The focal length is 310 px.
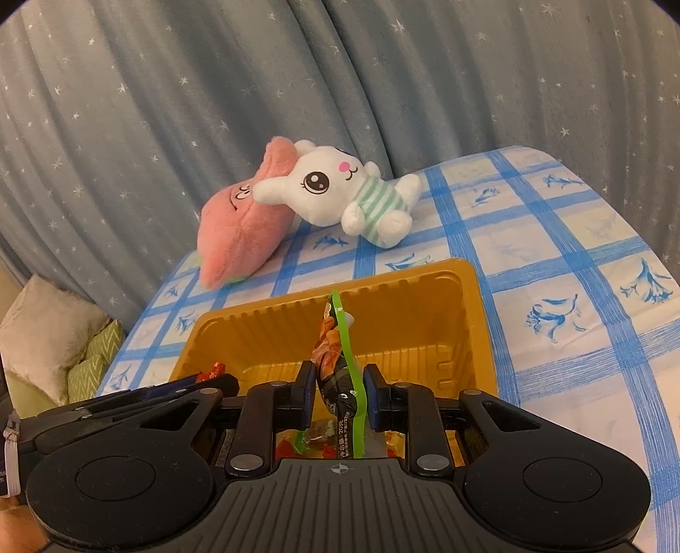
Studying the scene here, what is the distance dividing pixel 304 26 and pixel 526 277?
509 millimetres

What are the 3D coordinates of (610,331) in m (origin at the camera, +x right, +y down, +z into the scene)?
(0.215, 0.029, 0.184)

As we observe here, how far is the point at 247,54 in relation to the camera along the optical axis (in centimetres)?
40.4

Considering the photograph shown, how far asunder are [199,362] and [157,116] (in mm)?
575

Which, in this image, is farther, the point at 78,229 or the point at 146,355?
the point at 78,229

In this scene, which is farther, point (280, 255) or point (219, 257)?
point (280, 255)

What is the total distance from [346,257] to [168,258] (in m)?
0.625

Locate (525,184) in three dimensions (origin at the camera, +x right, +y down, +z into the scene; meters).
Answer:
(0.258, -0.152, 0.367)

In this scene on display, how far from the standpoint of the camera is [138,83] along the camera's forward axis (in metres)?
0.466

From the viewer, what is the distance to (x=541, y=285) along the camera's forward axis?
0.813 ft

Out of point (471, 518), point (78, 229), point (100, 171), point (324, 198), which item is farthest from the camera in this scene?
point (78, 229)

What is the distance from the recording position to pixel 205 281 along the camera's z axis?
0.391 m

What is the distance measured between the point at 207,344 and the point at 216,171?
46.7 centimetres

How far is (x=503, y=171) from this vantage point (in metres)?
0.414

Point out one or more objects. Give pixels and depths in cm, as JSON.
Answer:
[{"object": "green-edged packet", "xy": [340, 374], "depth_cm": 12.8}]

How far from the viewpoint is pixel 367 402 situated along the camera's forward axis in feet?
0.354

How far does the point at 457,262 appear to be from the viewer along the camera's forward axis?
0.700ft

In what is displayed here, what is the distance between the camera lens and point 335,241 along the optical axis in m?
0.452
